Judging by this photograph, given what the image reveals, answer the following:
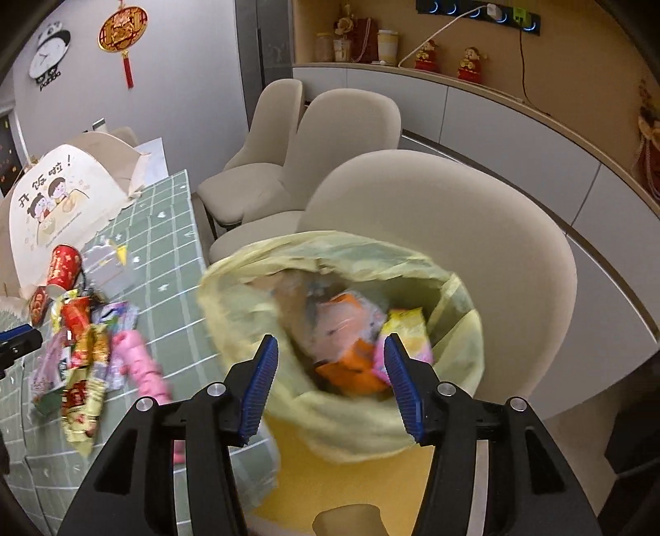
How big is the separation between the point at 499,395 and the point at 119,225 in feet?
2.409

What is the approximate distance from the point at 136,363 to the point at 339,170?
0.316 meters

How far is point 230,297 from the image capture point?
23.2 centimetres

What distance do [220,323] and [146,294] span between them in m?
0.155

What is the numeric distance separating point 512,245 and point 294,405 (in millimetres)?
265

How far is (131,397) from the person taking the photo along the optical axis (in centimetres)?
18.5

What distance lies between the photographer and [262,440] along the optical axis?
0.176 m

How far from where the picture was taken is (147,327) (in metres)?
0.241

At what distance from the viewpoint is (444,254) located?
276 millimetres

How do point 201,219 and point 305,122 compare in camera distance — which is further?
point 201,219

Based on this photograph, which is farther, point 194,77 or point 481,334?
point 194,77

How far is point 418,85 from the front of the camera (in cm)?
54.0

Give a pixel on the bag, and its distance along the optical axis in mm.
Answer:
(342, 330), 226 mm

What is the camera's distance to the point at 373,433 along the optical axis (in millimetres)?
161

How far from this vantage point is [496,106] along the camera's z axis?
0.401 metres

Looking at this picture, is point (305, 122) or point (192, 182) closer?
point (305, 122)

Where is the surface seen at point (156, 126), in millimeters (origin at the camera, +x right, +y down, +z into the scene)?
(-1302, -1128, 1340)

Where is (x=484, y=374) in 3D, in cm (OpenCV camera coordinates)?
(21.3, 13.5, 28.7)
